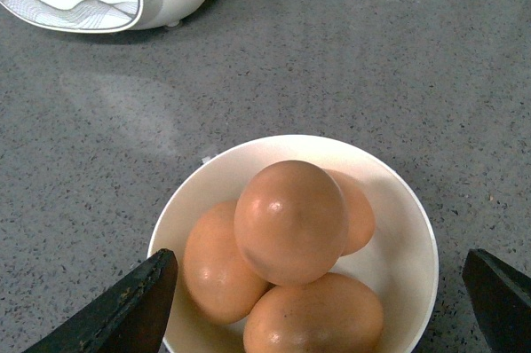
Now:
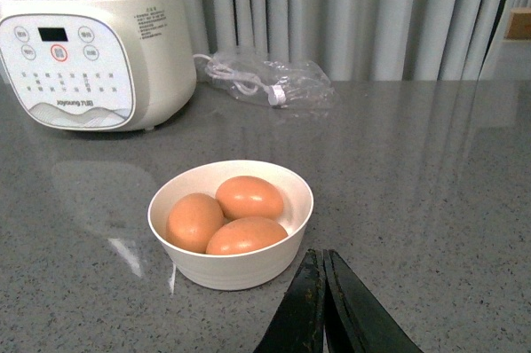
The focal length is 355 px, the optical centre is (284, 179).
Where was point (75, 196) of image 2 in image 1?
[71, 151]
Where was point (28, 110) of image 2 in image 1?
[1, 1]
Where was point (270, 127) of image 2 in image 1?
[347, 23]
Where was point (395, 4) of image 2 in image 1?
out of view
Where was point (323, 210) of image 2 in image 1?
[432, 212]
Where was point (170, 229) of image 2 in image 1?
[186, 280]
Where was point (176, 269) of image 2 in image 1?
hidden
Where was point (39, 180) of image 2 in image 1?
[29, 116]
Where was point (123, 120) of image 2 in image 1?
[130, 19]
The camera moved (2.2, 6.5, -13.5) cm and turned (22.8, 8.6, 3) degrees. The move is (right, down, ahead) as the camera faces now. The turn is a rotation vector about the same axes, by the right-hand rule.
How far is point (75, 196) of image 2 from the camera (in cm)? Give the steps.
Same point in image 1: (71, 151)
Lens distortion: small
Without the rotation = (71, 151) rotated by (-22.8, -8.6, -3) degrees = (-23, 317)
Parallax in y = 317 - 196 = 121 px
Pixels from centre = 317 - 179 = 138 px
Depth = (focal length · move down - pixels from centre · move ahead) / parallax = (355 · 6.5 - 138 · (-13.5)) / 121 = (2307.5 - (-1863)) / 121 = 4170.5 / 121 = 34.5 cm
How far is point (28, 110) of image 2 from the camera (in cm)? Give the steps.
Same point in image 1: (1, 1)
Lens distortion: small
Without the rotation = (1, 1) rotated by (-22.8, -8.6, -3) degrees = (-65, 159)
Parallax in x = -65 - 28 = -93 px
Pixels from centre = -65 - 284 = -349 px
Depth = (focal length · move right - pixels from centre · move ahead) / parallax = (355 · 2.2 - (-349) · (-13.5)) / (-93) = (781 - 4711.5) / (-93) = -3930.5 / (-93) = 42.3 cm
